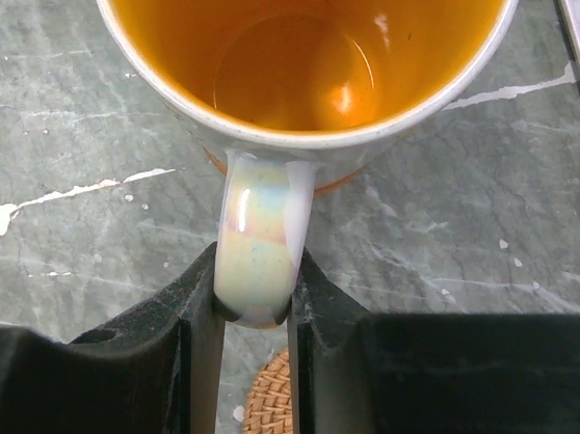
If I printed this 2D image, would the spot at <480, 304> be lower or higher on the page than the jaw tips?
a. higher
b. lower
b
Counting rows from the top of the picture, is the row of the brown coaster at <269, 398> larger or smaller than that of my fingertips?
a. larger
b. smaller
a
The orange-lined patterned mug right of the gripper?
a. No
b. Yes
b
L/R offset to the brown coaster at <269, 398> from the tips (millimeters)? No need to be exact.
Right 3 millimeters
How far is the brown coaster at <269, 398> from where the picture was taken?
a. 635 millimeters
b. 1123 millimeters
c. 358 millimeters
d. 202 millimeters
d
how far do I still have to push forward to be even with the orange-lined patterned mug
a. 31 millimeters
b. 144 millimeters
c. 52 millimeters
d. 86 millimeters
d
